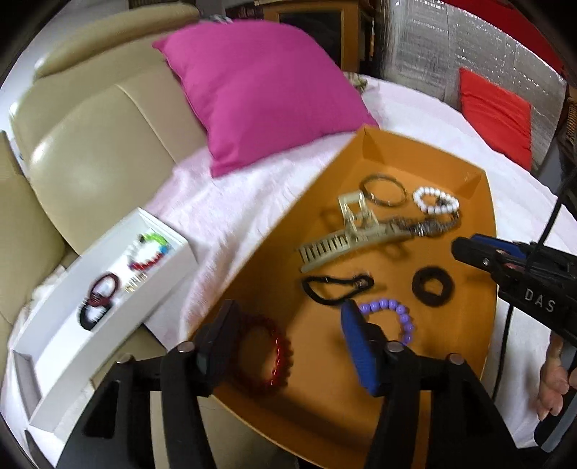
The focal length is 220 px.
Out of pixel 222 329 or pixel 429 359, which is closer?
pixel 429 359

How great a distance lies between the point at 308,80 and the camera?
31.4 cm

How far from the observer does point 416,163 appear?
0.911 feet

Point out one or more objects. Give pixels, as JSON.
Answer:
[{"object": "red bead bracelet", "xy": [269, 355]}, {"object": "dark brown hair tie", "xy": [433, 287]}, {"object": "red cushion", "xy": [496, 115]}, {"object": "thin black hair tie", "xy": [335, 287]}, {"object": "white box", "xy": [90, 307]}, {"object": "purple bead bracelet", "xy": [393, 318]}]

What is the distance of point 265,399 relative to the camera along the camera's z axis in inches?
5.95

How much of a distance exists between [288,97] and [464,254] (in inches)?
12.98

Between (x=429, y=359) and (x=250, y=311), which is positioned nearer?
(x=429, y=359)

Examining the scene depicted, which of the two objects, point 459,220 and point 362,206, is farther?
point 459,220

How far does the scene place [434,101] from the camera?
477 mm

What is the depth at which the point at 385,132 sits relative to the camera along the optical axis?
273 millimetres

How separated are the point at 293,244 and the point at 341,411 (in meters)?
0.163

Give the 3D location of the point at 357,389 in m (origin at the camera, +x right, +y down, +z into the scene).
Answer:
(0.057, 0.115, 0.147)

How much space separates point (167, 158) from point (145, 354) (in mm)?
301

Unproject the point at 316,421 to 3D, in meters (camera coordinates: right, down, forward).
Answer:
(0.023, 0.139, 0.136)

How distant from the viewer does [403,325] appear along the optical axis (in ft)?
0.549

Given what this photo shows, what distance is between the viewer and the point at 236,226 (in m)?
0.251

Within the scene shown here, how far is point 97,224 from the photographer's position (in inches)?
10.11

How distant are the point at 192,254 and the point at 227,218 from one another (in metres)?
0.068
